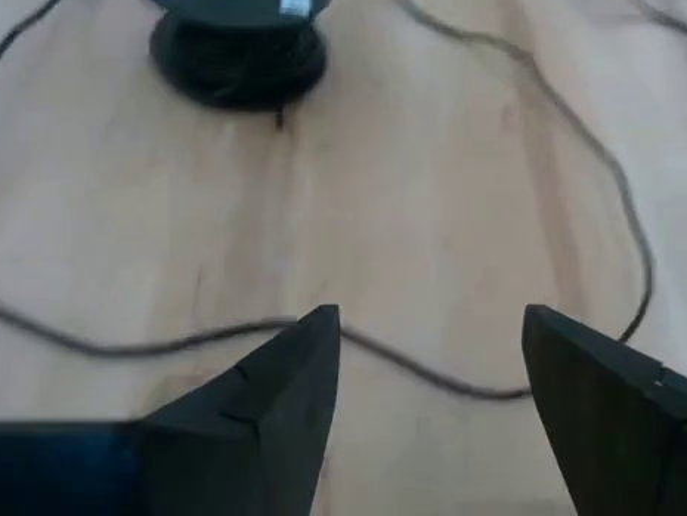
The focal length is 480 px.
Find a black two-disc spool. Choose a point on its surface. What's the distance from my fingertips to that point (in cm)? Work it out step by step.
Where the fingertips would meet: pixel (436, 328), depth ≈ 10.9 cm
Black two-disc spool: pixel (262, 49), depth ≈ 17.1 cm
Forward = object depth − fingertip depth = 17.1 − 10.9 = 6.2 cm
Right of the fingertips ≈ -5.6 cm
Down from the fingertips ≈ -8.9 cm
Total distance = √(forward² + right² + down²) = √(6.2² + (-5.6)² + (-8.9)²) = 12.2 cm
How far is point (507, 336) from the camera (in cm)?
15.7
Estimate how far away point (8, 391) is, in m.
0.12
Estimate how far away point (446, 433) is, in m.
0.14
